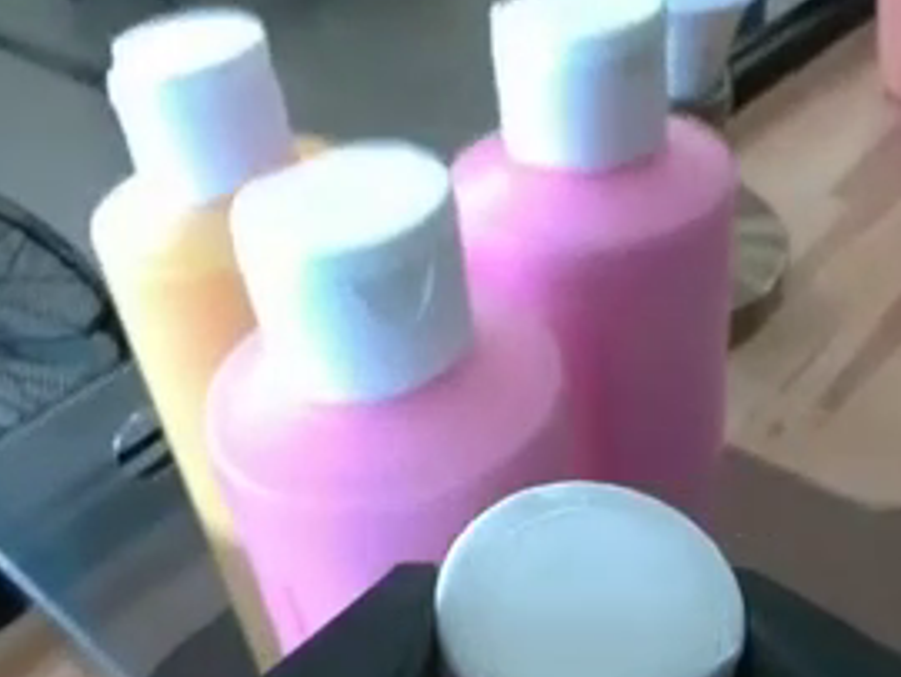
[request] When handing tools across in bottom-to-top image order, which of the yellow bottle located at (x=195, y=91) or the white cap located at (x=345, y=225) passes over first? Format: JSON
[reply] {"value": "the white cap"}
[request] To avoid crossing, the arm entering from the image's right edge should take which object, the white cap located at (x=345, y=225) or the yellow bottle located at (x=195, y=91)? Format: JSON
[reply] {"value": "the white cap"}
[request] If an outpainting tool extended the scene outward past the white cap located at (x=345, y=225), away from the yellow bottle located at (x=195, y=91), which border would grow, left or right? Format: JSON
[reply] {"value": "right"}
